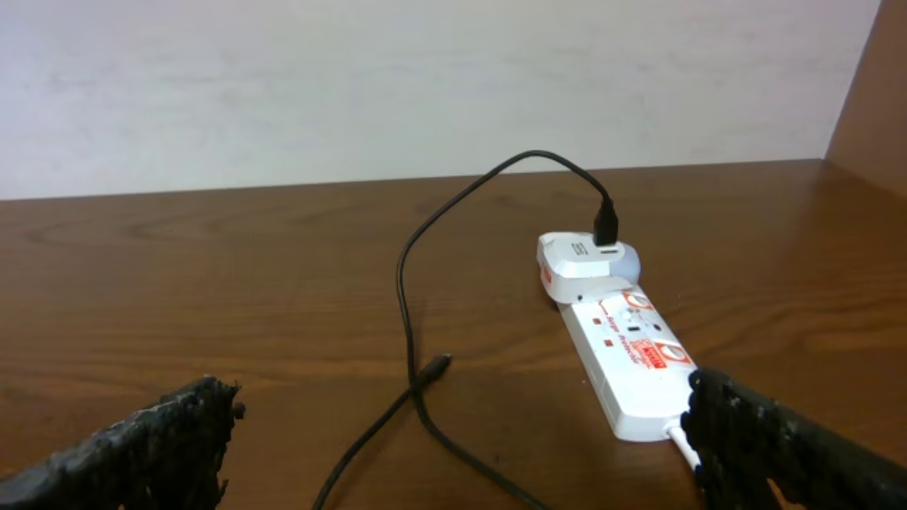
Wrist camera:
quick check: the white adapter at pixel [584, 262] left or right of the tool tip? right
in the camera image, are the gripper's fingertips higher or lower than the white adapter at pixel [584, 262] lower
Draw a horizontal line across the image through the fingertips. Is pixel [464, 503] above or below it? below
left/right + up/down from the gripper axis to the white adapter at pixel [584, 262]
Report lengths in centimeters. right: 9.7 cm, down: 7.4 cm
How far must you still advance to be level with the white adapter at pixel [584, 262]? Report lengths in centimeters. 23.1 cm
